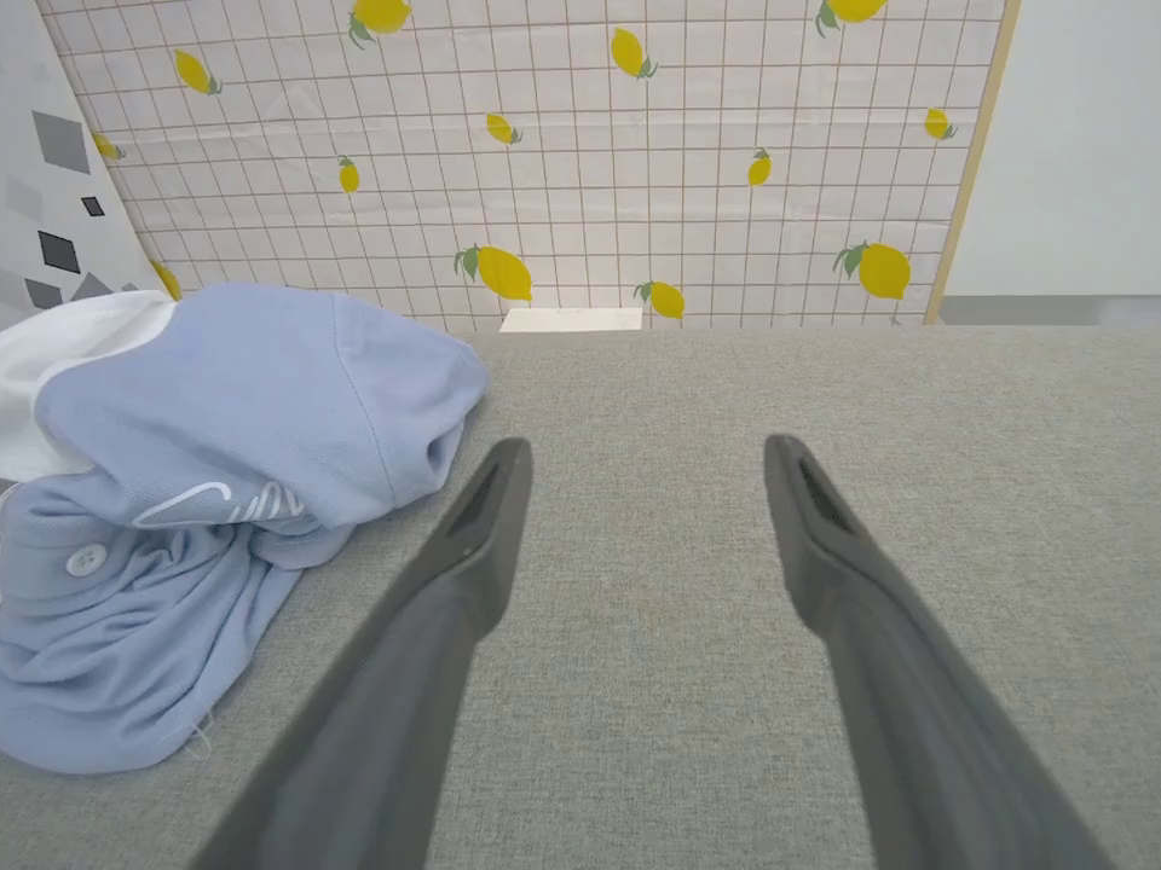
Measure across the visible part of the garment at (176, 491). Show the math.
Actual size ≈ 14.0 cm
Edges: (13, 328), (284, 599)
Size in the image = √((284 − 13)² + (599 − 328)²) = 383 px
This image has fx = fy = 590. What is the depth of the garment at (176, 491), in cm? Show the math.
Depth = focal length × actual size ÷ size in the image = 590 × 14.0 ÷ 383 = 21.6 cm
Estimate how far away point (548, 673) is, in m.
0.21
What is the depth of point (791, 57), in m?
0.73
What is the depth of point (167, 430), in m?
0.20
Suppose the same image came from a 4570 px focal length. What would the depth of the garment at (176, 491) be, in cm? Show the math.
Depth = focal length × actual size ÷ size in the image = 4570 × 14.0 ÷ 383 = 167.0 cm
